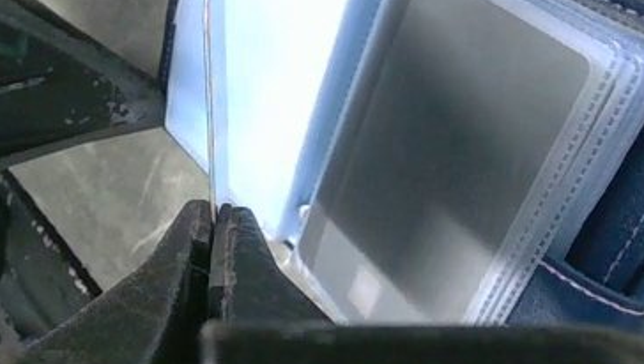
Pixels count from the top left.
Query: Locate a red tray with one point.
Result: Not in the image.
Query: What is the depth value of the dull grey card near x=452, y=142 (centimetres)? Roughly is fine. Say it as you would aloud.
Result: Sixteen centimetres.
